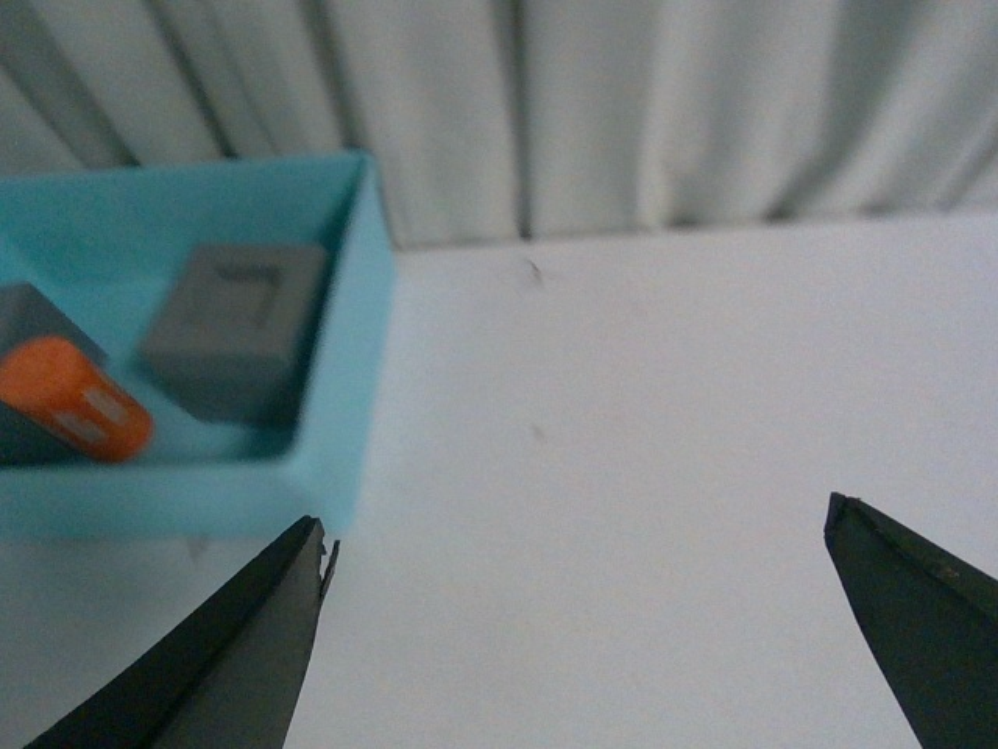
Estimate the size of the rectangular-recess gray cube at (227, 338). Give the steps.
Real size: about 11.6 cm
Edges: (210, 420), (248, 246)
Apparent size = sqrt((248 - 210)^2 + (420 - 246)^2) = 178 px
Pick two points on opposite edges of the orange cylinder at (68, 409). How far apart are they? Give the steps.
Real size: about 4.6 cm
Edges: (53, 434), (96, 367)
Apparent size = sqrt((96 - 53)^2 + (434 - 367)^2) = 80 px
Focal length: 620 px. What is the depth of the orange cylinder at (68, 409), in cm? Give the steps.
Depth = focal length * real size / apparent size = 620 * 4.6 / 80 = 35.6 cm
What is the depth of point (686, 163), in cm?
44.9
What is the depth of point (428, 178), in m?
0.44
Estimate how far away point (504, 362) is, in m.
0.43
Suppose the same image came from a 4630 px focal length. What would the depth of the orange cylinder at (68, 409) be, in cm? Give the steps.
Depth = focal length * real size / apparent size = 4630 * 4.6 / 80 = 266.2 cm
